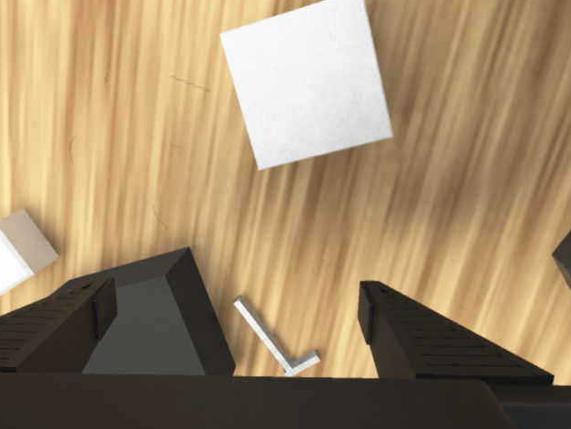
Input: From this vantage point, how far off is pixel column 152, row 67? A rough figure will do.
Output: 17 cm
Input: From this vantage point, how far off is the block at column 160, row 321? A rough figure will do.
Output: 17 cm
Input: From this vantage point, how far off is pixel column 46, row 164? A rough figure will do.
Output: 19 cm
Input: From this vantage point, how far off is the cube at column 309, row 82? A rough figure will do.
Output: 13 cm
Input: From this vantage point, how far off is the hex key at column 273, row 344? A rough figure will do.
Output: 20 cm
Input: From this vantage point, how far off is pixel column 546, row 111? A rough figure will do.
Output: 16 cm
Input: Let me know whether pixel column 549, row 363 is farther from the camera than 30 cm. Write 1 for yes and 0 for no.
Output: 0
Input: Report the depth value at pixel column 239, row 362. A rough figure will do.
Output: 21 cm
